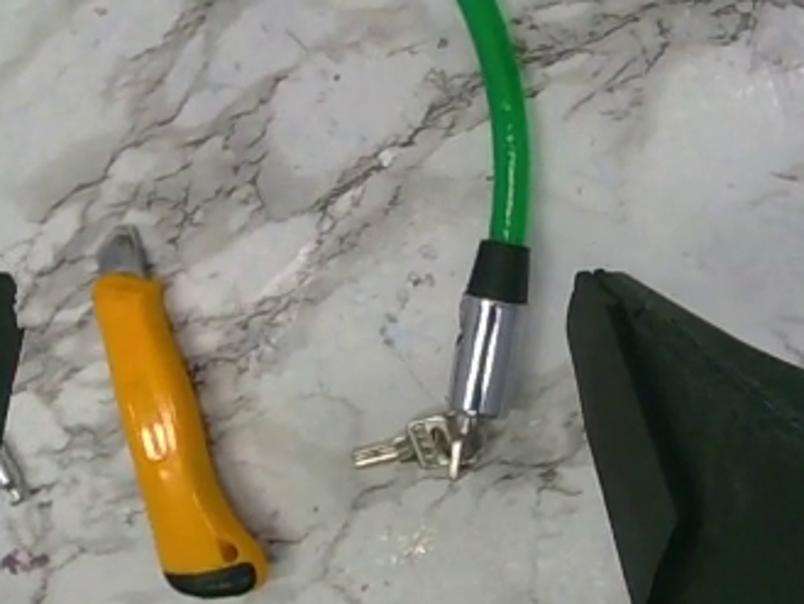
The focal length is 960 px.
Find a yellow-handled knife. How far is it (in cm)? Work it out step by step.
Location: (213, 558)
Opposite edges: (98, 260), (226, 596)
Size in pixels = sqrt((226 - 98)^2 + (596 - 260)^2) = 360 px
Physical size: about 13.6 cm
Depth = focal length * physical size / size in pixels = 960 * 13.6 / 360 = 36.3 cm
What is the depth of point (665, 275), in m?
0.317
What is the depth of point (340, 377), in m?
0.354
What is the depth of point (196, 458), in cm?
35.5
